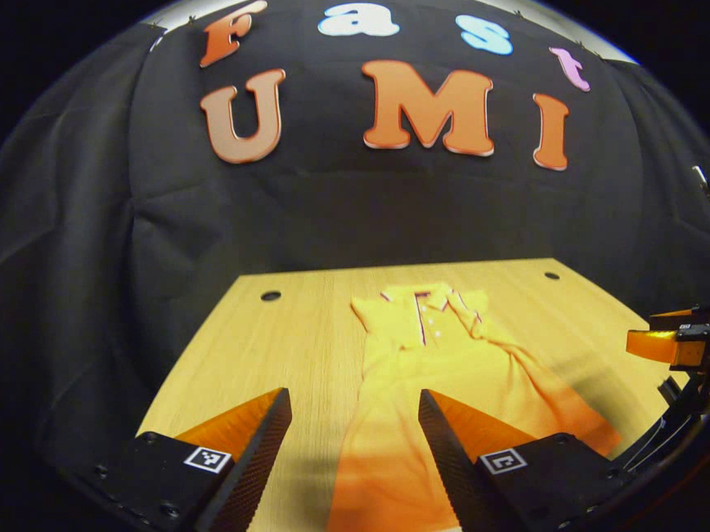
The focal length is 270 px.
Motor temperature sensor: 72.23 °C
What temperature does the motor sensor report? The motor sensor reports 72.23 °C.
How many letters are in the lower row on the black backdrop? Three letters
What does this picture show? A gripper with two orange fingers is held over a yellow and orange collared garment lying on a light wooden table, with a black cloth backdrop carrying colourful letters behind it.
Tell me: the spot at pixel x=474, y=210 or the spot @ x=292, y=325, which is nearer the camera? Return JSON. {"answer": "spot @ x=292, y=325"}
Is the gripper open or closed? The gripper is open.
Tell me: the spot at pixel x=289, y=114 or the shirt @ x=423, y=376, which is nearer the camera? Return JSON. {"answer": "shirt @ x=423, y=376"}
